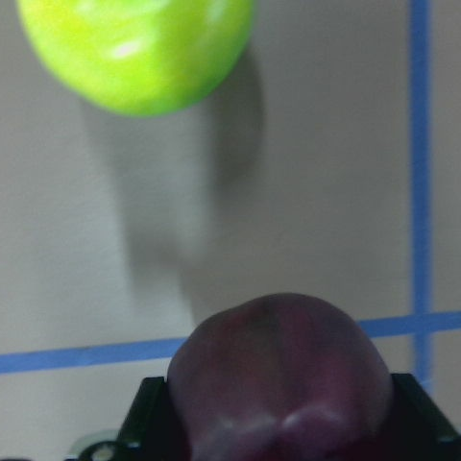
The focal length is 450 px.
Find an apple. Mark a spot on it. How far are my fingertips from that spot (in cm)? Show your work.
Where the fingertips would meet: pixel (275, 392), depth ≈ 16.0 cm
Apple: pixel (136, 57), depth ≈ 16.3 cm
Ahead = object depth − fingertip depth = 16.3 − 16.0 = 0.3 cm
Right of the fingertips ≈ -5.1 cm
Down from the fingertips ≈ -12.2 cm
Total distance = √(ahead² + right² + down²) = √(0.3² + (-5.1)² + (-12.2)²) = 13.2 cm
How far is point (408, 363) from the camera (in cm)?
24.1
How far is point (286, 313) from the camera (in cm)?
14.3
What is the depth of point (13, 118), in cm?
20.9
